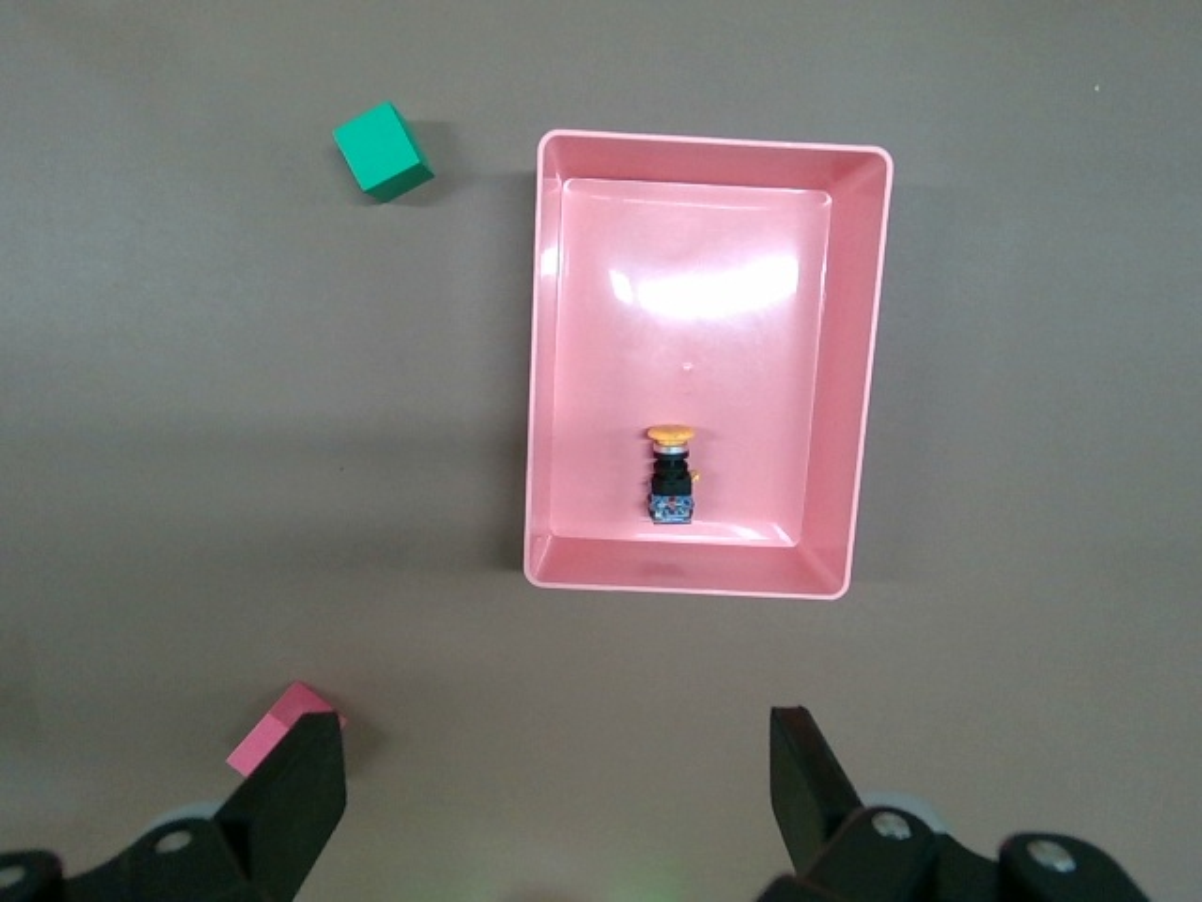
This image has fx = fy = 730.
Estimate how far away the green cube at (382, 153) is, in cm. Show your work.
True size ≈ 5.1 cm
Opposite edges: (351, 170), (412, 137)
Apparent size = √((412 − 351)² + (170 − 137)²) = 69 px
Distance = focal length × true size / apparent size = 730 × 5.1 / 69 = 54.0 cm
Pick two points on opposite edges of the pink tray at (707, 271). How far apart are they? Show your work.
True size ≈ 32.5 cm
Opposite edges: (695, 593), (716, 139)
Apparent size = √((716 − 695)² + (593 − 139)²) = 454 px
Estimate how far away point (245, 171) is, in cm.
58.1
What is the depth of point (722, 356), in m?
0.605
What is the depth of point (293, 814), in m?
0.125
